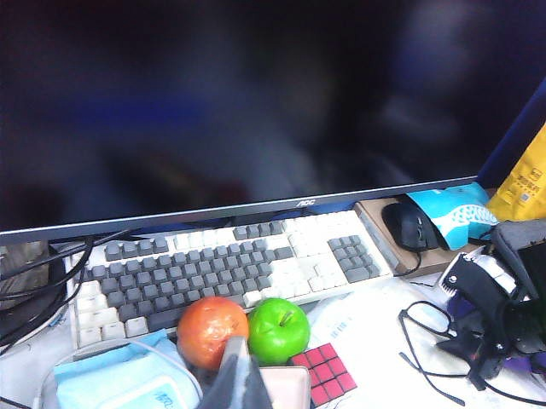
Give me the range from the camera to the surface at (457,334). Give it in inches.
about 20.2 inches
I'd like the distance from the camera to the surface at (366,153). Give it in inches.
about 17.4 inches
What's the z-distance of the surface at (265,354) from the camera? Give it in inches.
about 17.3 inches
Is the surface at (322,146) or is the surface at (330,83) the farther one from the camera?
the surface at (322,146)
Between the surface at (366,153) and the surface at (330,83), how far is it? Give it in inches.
about 4.7 inches
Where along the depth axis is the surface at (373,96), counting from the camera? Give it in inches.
about 15.0 inches
